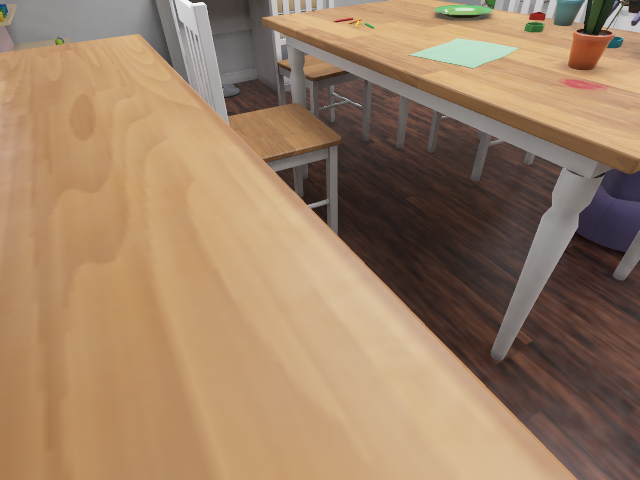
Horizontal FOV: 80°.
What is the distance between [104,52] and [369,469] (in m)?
0.615

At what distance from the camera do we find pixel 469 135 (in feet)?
7.768

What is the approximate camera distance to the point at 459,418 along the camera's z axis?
125 millimetres

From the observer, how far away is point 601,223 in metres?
1.483

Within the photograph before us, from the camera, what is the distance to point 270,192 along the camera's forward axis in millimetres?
235

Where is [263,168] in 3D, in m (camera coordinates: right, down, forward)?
(-0.039, -0.049, 0.259)

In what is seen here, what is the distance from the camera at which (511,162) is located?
209.0cm

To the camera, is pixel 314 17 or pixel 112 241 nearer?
pixel 112 241

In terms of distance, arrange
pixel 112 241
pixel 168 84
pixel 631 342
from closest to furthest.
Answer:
pixel 112 241
pixel 168 84
pixel 631 342

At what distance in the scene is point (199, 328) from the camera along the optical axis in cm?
15.6

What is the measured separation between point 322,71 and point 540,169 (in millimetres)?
1270

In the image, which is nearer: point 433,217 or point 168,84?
point 168,84

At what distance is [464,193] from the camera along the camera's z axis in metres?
1.869

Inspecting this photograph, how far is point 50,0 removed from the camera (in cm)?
244.9

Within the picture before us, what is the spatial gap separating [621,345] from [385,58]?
3.738 feet

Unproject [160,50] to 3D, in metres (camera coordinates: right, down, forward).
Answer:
(-1.226, -1.457, 2.906)

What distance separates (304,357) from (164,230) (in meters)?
0.114

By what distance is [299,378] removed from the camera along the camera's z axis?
0.138 metres

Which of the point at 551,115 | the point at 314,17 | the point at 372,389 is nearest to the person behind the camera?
the point at 372,389

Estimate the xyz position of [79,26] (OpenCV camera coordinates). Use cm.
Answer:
(-164.8, -146.3, 259.1)

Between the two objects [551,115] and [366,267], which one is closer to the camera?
[366,267]

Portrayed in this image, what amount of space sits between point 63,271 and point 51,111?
25.2 cm

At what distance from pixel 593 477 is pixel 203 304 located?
116.2 centimetres
